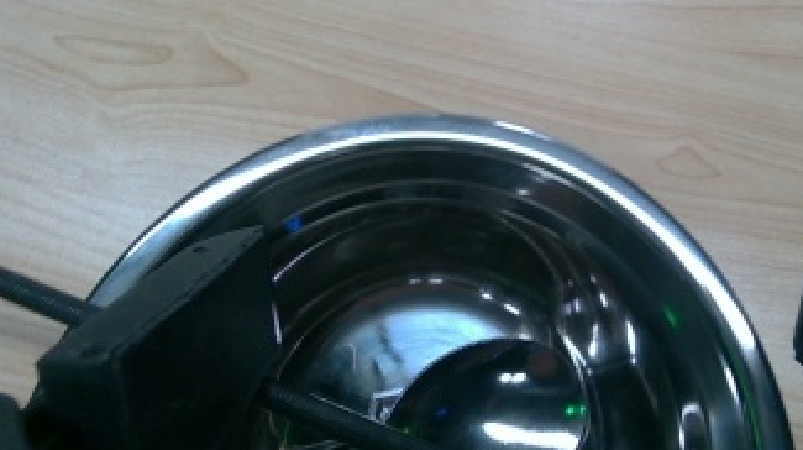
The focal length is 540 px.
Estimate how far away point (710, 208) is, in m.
0.17
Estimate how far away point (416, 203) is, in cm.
12.8
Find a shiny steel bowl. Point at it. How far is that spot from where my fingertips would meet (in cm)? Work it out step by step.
Where the fingertips would meet: pixel (528, 245), depth ≈ 11.2 cm
Shiny steel bowl: pixel (458, 236), depth ≈ 13.5 cm
Ahead = object depth − fingertip depth = 13.5 − 11.2 = 2.3 cm
Right of the fingertips ≈ -1.6 cm
Down from the fingertips ≈ -0.1 cm
Total distance = √(ahead² + right² + down²) = √(2.3² + (-1.6)² + (-0.1)²) = 2.8 cm
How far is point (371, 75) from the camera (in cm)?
17.6
